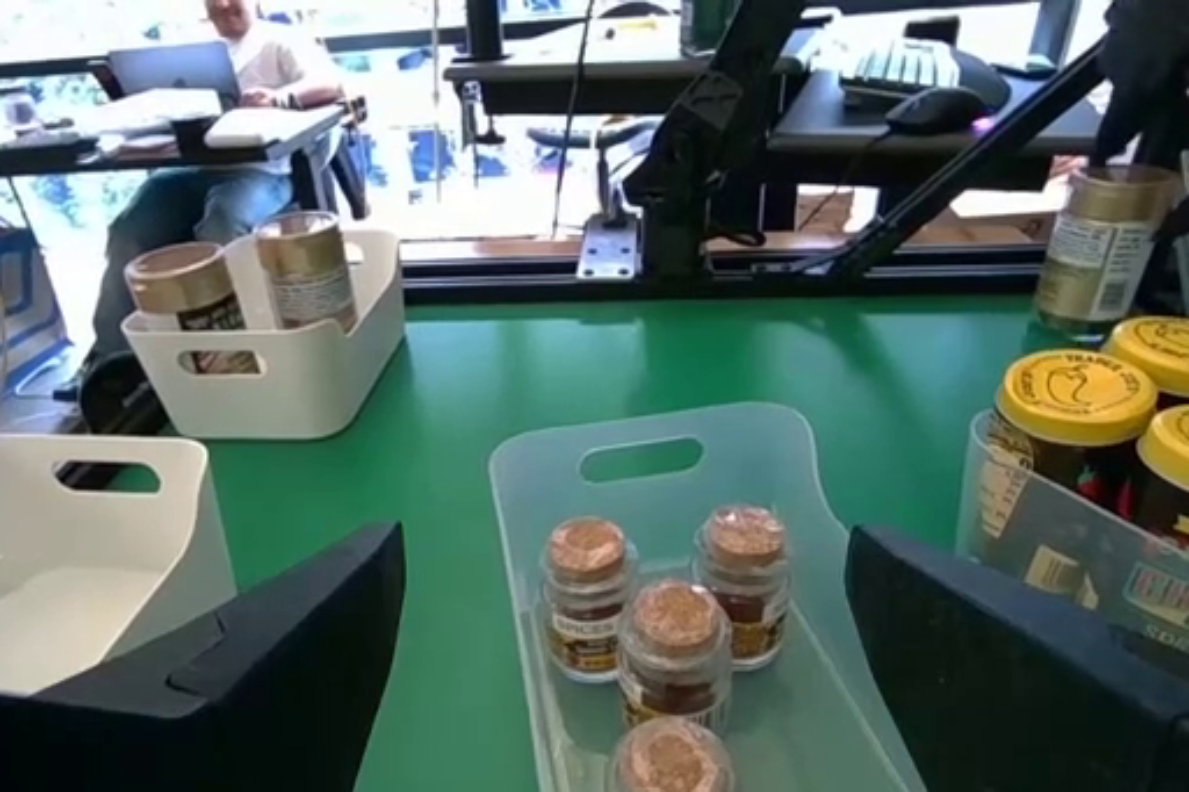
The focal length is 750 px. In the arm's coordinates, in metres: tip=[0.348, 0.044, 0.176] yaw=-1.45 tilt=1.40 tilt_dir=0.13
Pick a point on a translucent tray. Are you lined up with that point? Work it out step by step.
Translucent tray: pixel (825, 776)
Where the gripper would land if it went straight down: below the image
Error right in the image: about 0.081 m
Error up in the image: about 0.088 m
Image right, in the arm's axes = (cos(yaw), sin(yaw)) = (cos(-1.45), sin(-1.45)) = (0.121, -0.993)
Image up, in the arm's axes = (-sin(yaw), cos(yaw)) = (0.993, 0.121)
Move = error right * image right + error up * image up = 0.081 * (0.121, -0.993) + 0.088 * (0.993, 0.121) = (0.097, -0.070) m
Target = tip + move = (0.348, 0.044) + (0.097, -0.070) = (0.445, -0.026) m
Distance to move = sqrt(0.097^2 + (-0.070)^2) = 0.120 m
Lined up (within 0.02 m)? 0.120 >= 0.02, so no
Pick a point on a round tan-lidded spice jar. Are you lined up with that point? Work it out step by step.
Round tan-lidded spice jar: pixel (588, 549)
Where the gripper would land if it went straight down: below the image
Error right in the image: about 0.000 m
Error up in the image: about 0.140 m
Image right, in the arm's axes = (cos(yaw), sin(yaw)) = (cos(-1.45), sin(-1.45)) = (0.121, -0.993)
Image up, in the arm's axes = (-sin(yaw), cos(yaw)) = (0.993, 0.121)
Move = error right * image right + error up * image up = 0.000 * (0.121, -0.993) + 0.140 * (0.993, 0.121) = (0.139, 0.017) m
Target = tip + move = (0.348, 0.044) + (0.139, 0.017) = (0.487, 0.061) m
Distance to move = sqrt(0.139^2 + 0.017^2) = 0.140 m
Lined up (within 0.02 m)? 0.140 >= 0.02, so no
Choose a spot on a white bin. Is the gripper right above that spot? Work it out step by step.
White bin: pixel (293, 402)
Where the gripper would land if it went straight down: below the image
Error right in the image: about -0.175 m
Error up in the image: about 0.329 m
Image right, in the arm's axes = (cos(yaw), sin(yaw)) = (cos(-1.45), sin(-1.45)) = (0.121, -0.993)
Image up, in the arm's axes = (-sin(yaw), cos(yaw)) = (0.993, 0.121)
Move = error right * image right + error up * image up = -0.175 * (0.121, -0.993) + 0.329 * (0.993, 0.121) = (0.306, 0.214) m
Target = tip + move = (0.348, 0.044) + (0.306, 0.214) = (0.654, 0.258) m
Distance to move = sqrt(0.306^2 + 0.214^2) = 0.373 m
Lined up (within 0.02 m)? 0.373 >= 0.02, so no
